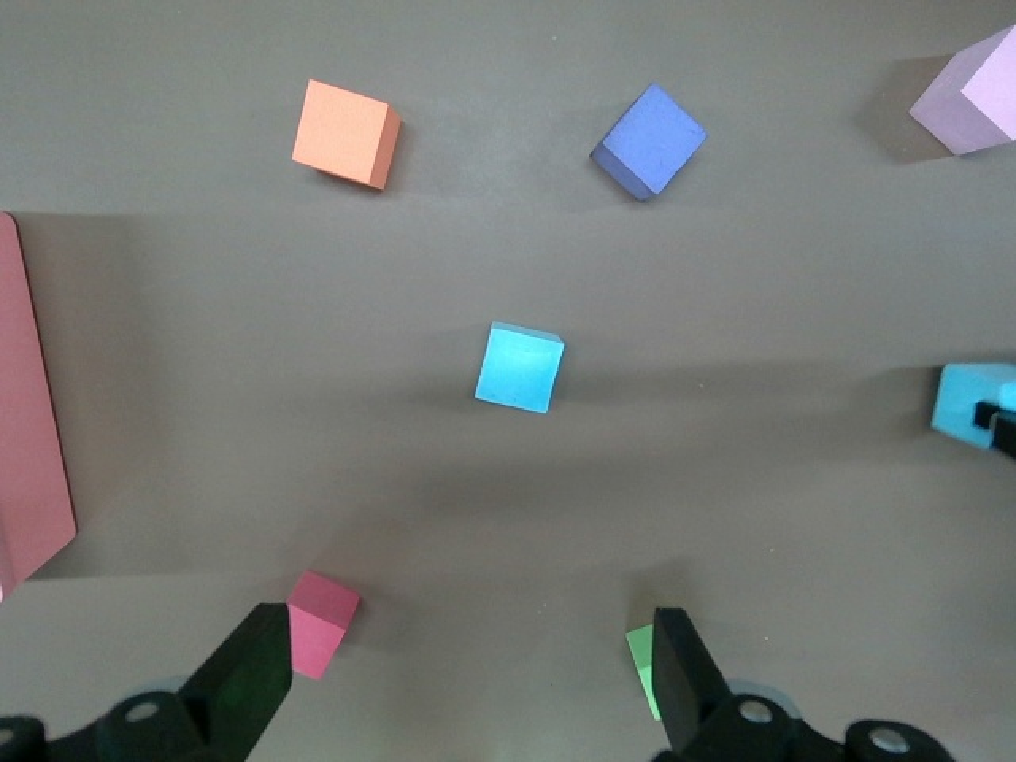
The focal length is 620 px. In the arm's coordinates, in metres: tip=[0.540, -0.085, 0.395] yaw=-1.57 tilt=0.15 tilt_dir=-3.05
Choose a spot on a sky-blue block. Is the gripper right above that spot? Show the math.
Sky-blue block: pixel (524, 356)
Going straight down, the gripper lands at: (493, 363)
Gap right in the picture ≈ 0.025 m
Gap up in the picture ≈ 0.006 m
Picture right, in the arm's axes = (cos(yaw), sin(yaw)) = (cos(-1.57), sin(-1.57)) = (0.001, -1.000)
Picture up, in the arm's axes = (-sin(yaw), cos(yaw)) = (1.000, 0.001)
Move = gap right * picture right + gap up * picture up = 0.025 * (0.001, -1.000) + 0.006 * (1.000, 0.001) = (0.006, -0.025) m
Goal = tip + move = (0.540, -0.085) + (0.006, -0.025) = (0.546, -0.110) m
Distance to move = sqrt(0.006^2 + (-0.025)^2) = 0.026 m
Lined up (within 0.02 m)? 0.026 >= 0.02, so no
